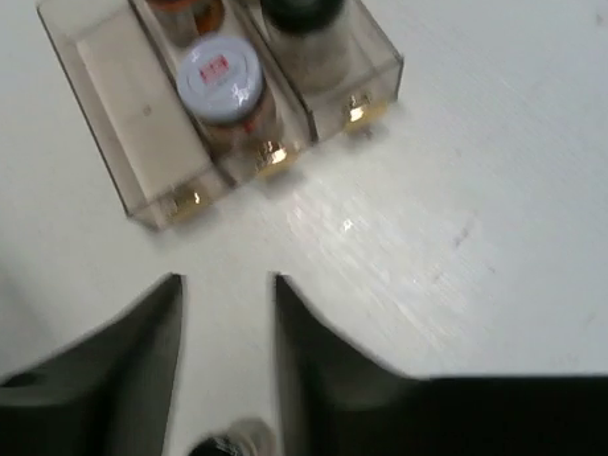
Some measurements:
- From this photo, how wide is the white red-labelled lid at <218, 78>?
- Approximately 2.5 inches.
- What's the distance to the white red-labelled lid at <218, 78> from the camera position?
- Approximately 14.4 inches.
